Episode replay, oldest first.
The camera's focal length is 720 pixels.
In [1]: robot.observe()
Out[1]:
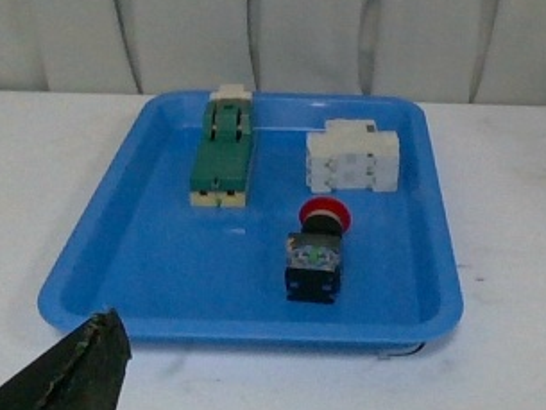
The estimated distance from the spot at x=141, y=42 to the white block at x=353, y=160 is 10.1 inches.
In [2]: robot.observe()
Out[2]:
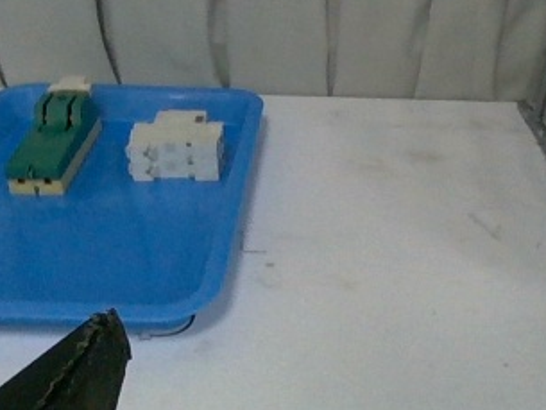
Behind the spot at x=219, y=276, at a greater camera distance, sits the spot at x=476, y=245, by 3.0 inches.
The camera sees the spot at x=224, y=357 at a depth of 17.8 inches.
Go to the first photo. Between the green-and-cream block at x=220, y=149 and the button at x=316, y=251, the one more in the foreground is the button.
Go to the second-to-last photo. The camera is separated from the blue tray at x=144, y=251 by 21.2 inches.
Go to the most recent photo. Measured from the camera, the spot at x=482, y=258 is 20.7 inches away.
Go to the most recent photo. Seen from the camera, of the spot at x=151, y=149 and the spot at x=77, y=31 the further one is the spot at x=77, y=31.
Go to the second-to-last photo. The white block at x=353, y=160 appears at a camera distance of 23.0 inches.
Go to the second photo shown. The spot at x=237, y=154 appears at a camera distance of 23.6 inches.
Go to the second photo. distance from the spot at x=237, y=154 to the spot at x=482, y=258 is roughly 8.5 inches
